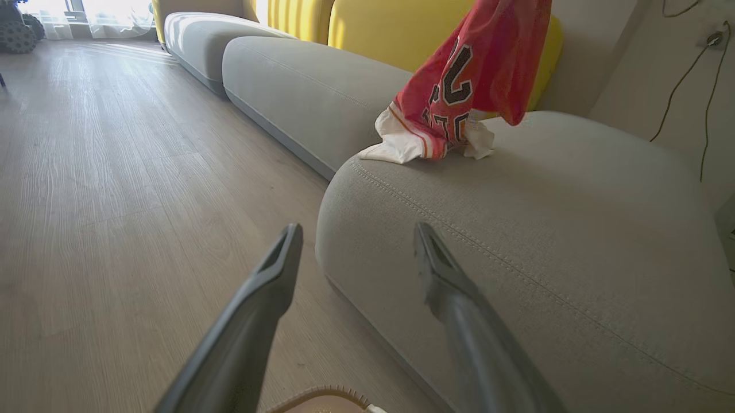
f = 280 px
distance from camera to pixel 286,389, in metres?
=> 0.470m.
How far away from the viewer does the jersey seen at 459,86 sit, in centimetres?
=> 37.9cm.
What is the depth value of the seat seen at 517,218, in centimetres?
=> 35.9cm.
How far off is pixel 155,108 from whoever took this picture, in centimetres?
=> 134.3cm.
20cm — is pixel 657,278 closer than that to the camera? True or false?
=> False.
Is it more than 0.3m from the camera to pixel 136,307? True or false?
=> True.
